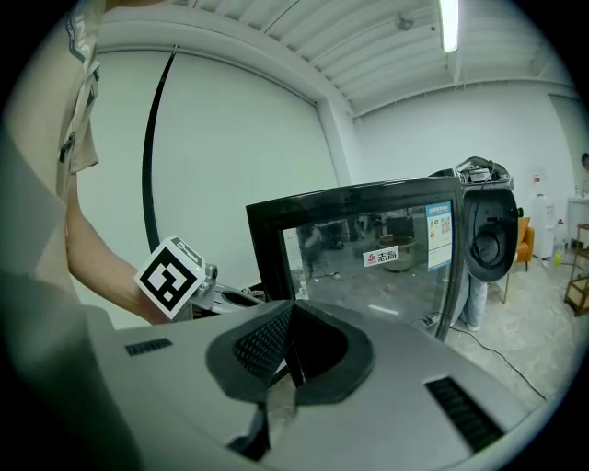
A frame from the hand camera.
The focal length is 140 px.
* **the surface at (306, 166) range from camera:** 50 inches
* **Distance (the surface at (328, 161), the surface at (306, 166)):** 17 inches
* **the surface at (328, 161) camera depth:** 60 inches
* **the surface at (220, 275) depth value:** 30 inches
* **the surface at (230, 297) vs the surface at (301, 102) nearer:** the surface at (230, 297)
* **measured depth of the surface at (244, 109):** 34 inches
* **viewer distance to the surface at (235, 145):** 32 inches
